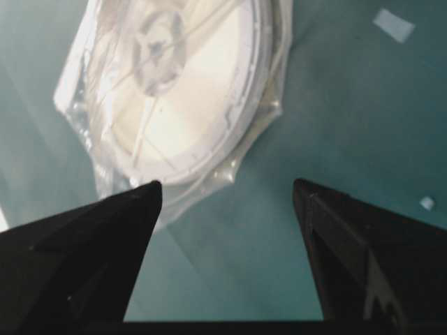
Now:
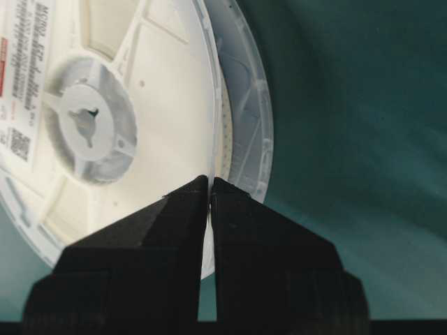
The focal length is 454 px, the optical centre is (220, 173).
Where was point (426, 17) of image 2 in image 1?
out of view
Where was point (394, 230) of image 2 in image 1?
out of view
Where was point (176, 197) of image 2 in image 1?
on the gripper
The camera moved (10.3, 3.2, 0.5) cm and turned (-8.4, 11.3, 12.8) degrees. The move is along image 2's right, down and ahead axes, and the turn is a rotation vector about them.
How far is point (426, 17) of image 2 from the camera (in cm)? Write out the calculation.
Match in image 1: out of view, so can't triangulate
Estimated depth ≈ 13.4 cm
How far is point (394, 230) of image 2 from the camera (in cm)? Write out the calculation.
Match in image 1: out of view, so can't triangulate
Estimated depth ≈ 15.5 cm
